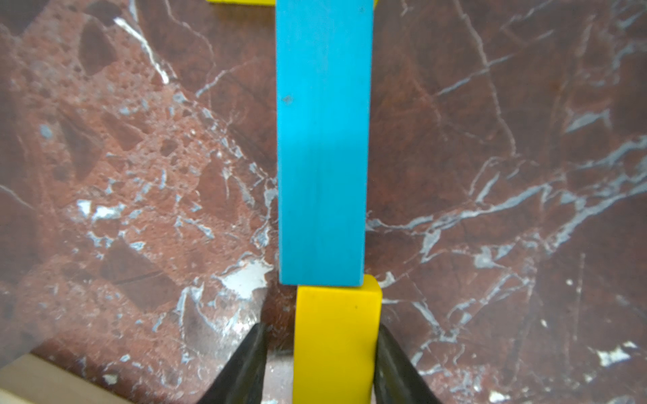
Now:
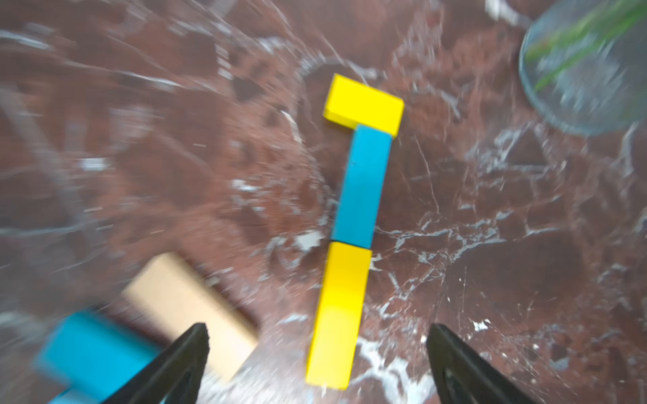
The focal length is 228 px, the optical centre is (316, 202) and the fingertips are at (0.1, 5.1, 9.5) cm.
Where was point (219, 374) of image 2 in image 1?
out of view
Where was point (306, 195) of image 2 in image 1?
[218, 194]
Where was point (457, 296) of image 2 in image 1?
[562, 314]
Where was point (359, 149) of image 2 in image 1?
[290, 59]
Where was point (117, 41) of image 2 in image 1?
out of view
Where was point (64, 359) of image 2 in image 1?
out of view
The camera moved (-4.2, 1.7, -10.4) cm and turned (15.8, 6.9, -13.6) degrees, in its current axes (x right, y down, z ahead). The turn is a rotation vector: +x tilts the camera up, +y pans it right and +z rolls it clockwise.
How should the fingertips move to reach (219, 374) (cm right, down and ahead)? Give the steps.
Match in image 1: out of view, so can't triangulate
Estimated depth ~ 15.4 cm
Right of the camera ~ -6.6 cm
Down from the camera ~ 10.9 cm
From the fingertips = (right, down, depth) - fingertips = (-6.6, 10.9, 15.4) - (0.1, 5.1, 9.5) = (-6.7, 5.8, 5.9) cm
Would the fingertips close on that exact spot? no
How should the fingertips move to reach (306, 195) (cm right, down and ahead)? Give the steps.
Match in image 1: (218, 194)
Lens distortion: small
Corrected for the turn = (218, 194) rotated by (-15.8, -6.9, 13.6) degrees = (179, 230)
Shift in x = 179 - 306 = -127 px
Pixels from centre = 179 - 316 = -137 px
Depth = (focal length * move right - pixels from centre * move ahead) / shift = (228 * (-4.2) - (-137) * (-10.4)) / (-127) = (-957.6 - 1424.8) / (-127) = -2382.4 / (-127) = 18.8 cm
Right of the camera = (x - centre x) * depth / focal length = (306 - 316) * 18.8 / 228 = -0.8 cm
Down from the camera = (y - centre y) * depth / focal length = (195 - 202) * 18.8 / 228 = -0.6 cm
From the fingertips = (right, down, depth) - fingertips = (-0.8, -0.6, 18.8) - (0.1, 5.1, 9.5) = (-0.9, -5.7, 9.3) cm
Would the fingertips close on that exact spot? no
